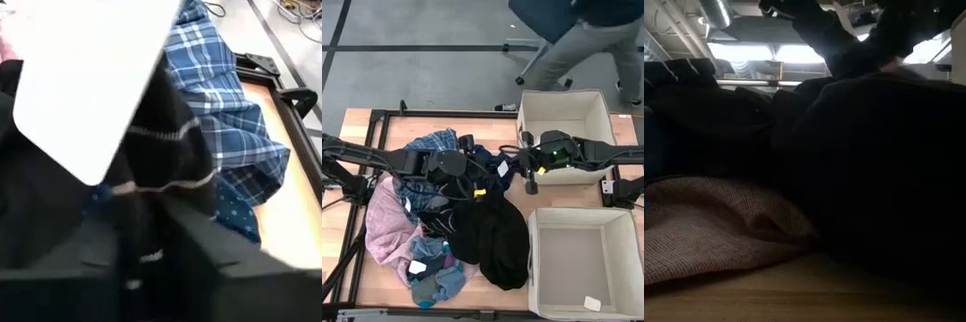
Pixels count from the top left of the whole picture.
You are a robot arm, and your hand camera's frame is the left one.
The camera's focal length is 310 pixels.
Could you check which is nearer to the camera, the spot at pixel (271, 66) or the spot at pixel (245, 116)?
The spot at pixel (245, 116).
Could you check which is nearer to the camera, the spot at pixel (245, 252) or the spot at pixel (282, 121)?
The spot at pixel (245, 252).
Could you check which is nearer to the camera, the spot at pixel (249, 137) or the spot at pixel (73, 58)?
The spot at pixel (73, 58).
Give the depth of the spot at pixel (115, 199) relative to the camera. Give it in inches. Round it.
3 inches.
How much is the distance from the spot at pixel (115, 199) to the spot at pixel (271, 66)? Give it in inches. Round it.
26 inches.
